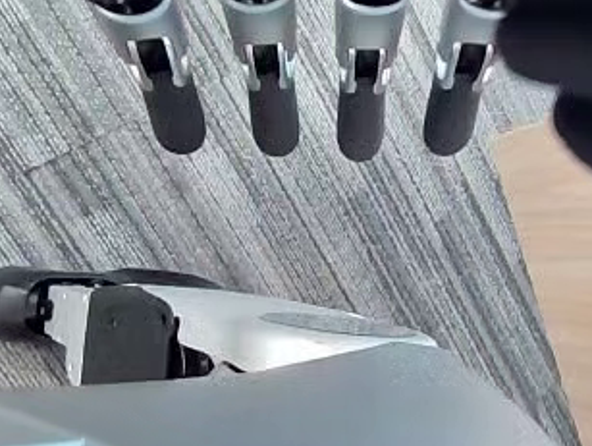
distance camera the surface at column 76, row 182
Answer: 19.3 inches
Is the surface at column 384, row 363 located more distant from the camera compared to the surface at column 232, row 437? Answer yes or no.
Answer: yes
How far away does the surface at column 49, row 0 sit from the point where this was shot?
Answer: 19.5 inches
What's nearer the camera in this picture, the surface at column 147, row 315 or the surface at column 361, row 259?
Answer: the surface at column 147, row 315
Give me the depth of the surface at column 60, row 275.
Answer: 18.0 inches
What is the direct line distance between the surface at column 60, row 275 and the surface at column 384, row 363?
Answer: 14.8 inches
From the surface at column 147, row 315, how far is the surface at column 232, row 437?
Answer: 6.9 inches
